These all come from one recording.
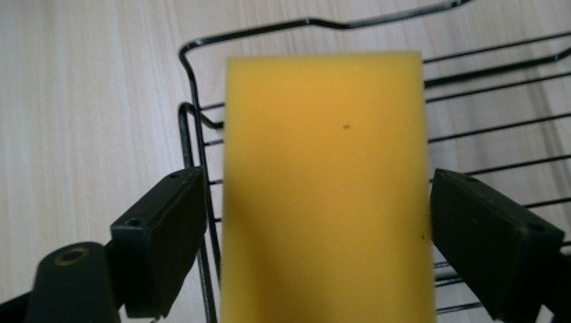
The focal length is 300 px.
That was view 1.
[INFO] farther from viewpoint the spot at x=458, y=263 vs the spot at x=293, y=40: spot at x=293, y=40
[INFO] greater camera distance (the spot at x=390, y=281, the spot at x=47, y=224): spot at x=47, y=224
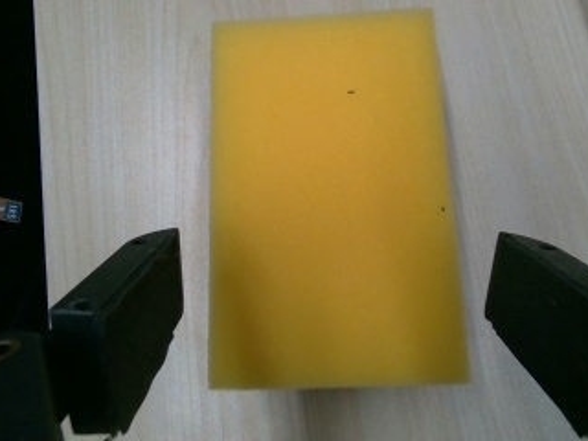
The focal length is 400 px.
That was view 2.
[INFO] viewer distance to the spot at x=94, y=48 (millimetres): 168
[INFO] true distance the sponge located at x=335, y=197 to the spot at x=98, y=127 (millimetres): 108
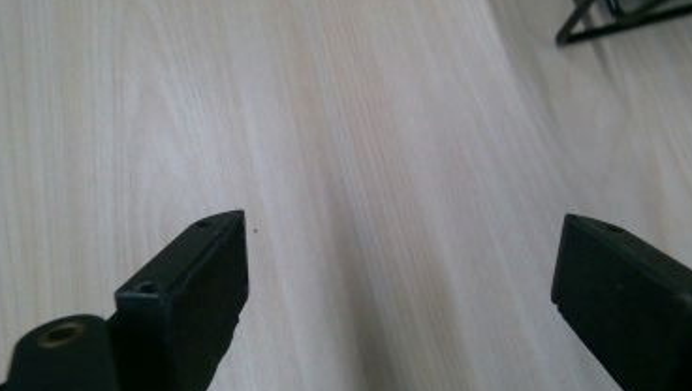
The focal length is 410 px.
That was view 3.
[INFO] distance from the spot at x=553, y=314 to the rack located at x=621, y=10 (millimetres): 131
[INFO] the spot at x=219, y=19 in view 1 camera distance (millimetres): 184
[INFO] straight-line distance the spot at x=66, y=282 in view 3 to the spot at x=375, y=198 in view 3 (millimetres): 122
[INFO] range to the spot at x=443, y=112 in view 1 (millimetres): 166
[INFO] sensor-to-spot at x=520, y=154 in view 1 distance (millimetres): 161
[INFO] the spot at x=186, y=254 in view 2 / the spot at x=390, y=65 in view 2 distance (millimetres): 97
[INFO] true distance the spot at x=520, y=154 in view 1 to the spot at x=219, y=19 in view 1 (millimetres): 190
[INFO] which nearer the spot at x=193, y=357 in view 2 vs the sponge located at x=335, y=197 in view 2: sponge located at x=335, y=197 in view 2
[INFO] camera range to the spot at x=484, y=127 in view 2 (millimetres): 151
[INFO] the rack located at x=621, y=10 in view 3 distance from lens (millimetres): 169
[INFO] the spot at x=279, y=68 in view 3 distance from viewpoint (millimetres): 173
